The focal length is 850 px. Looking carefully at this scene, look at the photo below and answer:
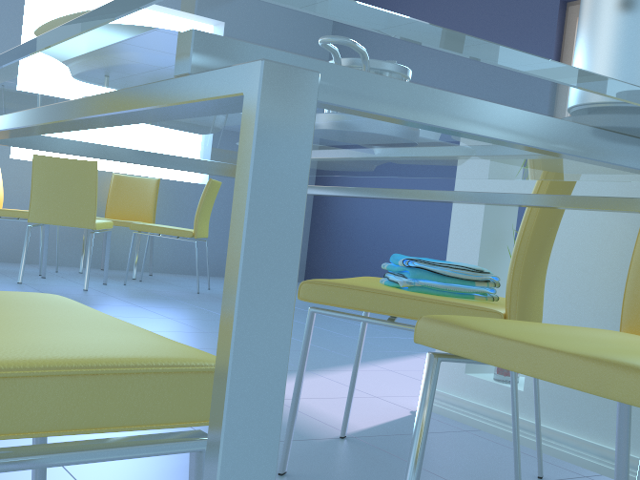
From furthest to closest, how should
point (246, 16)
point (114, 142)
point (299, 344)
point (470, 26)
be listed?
point (470, 26)
point (299, 344)
point (114, 142)
point (246, 16)

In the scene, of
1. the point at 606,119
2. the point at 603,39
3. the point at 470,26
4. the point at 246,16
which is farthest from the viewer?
the point at 470,26

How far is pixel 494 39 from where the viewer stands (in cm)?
547

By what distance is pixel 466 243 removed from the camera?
233cm

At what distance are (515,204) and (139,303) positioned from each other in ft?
11.0

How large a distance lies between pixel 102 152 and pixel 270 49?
39.7 inches

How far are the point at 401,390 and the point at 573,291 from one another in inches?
31.7

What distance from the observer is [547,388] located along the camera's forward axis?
2042 mm

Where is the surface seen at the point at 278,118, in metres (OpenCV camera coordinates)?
(-0.02, -0.06, 0.39)

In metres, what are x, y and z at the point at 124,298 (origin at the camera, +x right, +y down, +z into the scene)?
(-1.02, 0.30, 4.42)

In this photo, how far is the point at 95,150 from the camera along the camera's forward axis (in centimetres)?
143

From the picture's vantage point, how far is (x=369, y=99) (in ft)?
1.71

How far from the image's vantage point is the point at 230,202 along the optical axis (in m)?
6.71

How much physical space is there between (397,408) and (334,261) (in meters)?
4.44

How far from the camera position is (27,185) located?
5.87 m

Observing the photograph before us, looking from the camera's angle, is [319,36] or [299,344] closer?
[319,36]

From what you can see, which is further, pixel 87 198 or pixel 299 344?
pixel 87 198

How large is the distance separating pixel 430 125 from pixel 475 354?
0.53 m

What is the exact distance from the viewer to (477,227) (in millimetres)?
2296

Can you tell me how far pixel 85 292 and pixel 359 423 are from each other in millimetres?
2725

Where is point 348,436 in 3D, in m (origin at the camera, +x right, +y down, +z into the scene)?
(0.07, 0.46, 1.97)

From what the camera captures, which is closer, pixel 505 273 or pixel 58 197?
pixel 505 273

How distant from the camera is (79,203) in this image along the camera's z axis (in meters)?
4.60
